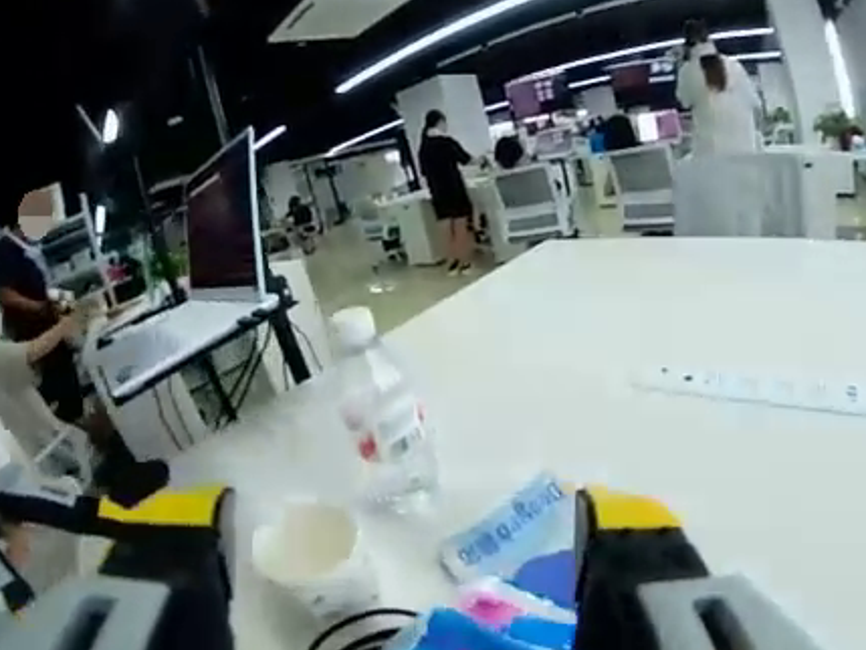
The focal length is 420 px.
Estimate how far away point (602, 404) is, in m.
0.39
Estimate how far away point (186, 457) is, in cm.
50.7
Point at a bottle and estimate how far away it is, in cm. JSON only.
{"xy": [384, 416], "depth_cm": 29.6}
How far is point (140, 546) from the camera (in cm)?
6.5
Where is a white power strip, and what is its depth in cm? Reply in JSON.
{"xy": [741, 390], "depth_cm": 31.5}
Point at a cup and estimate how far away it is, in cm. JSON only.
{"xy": [307, 552], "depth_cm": 22.9}
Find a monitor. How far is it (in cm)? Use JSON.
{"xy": [227, 261], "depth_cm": 62.3}
